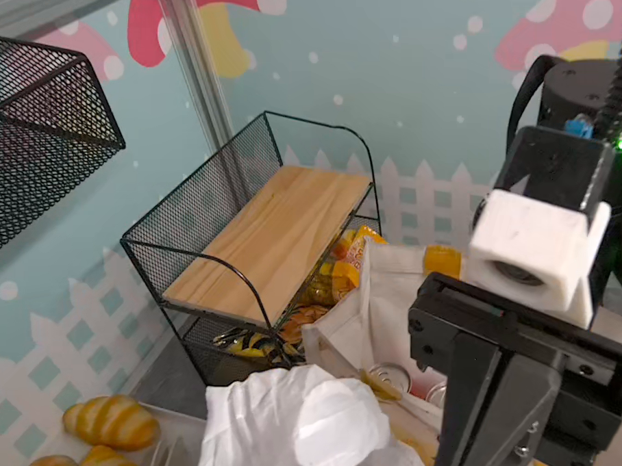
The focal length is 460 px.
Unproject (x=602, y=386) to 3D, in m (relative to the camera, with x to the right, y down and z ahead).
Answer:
(0.126, 0.062, 0.176)

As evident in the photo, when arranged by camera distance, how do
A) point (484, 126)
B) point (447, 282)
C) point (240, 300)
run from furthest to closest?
point (484, 126)
point (240, 300)
point (447, 282)

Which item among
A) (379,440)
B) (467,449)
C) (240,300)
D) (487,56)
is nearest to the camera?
(467,449)

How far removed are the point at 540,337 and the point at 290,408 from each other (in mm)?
112

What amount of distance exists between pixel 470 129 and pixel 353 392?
0.56 meters

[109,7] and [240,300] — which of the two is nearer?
[240,300]

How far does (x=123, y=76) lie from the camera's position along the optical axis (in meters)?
0.70

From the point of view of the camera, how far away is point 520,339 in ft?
0.59

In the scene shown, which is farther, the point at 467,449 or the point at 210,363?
the point at 210,363

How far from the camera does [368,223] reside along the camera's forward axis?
75.9cm

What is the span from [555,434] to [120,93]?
0.67 meters

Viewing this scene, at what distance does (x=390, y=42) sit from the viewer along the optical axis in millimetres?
644

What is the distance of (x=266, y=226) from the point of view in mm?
640

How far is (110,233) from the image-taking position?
27.41 inches

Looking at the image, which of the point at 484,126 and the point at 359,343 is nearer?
the point at 359,343

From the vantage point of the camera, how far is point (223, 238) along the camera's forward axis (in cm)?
63.5

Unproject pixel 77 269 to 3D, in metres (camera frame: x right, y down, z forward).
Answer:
(-0.296, 0.049, 0.658)

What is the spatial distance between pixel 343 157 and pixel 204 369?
0.38 metres

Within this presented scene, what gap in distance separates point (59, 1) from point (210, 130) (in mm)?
286

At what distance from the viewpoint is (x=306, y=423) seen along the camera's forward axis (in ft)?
0.52

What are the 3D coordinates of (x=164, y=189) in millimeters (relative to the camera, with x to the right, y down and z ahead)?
(-219, -58, 778)

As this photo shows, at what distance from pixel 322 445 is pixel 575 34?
57.2 centimetres

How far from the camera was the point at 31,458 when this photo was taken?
2.013 feet
